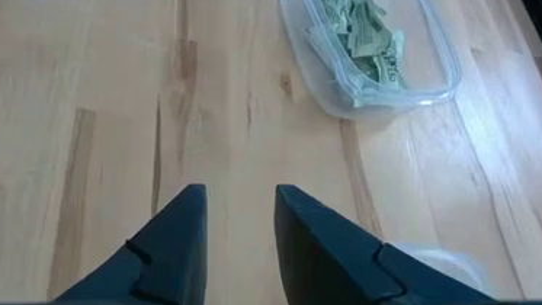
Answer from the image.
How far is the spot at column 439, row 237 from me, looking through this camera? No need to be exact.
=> 30 cm.
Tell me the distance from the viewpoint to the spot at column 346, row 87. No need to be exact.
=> 29 cm.
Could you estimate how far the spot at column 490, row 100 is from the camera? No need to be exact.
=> 39 cm.
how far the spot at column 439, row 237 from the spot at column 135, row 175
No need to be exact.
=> 19 cm.
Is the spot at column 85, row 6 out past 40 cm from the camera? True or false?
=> False.
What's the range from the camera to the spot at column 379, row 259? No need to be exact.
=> 7 cm.
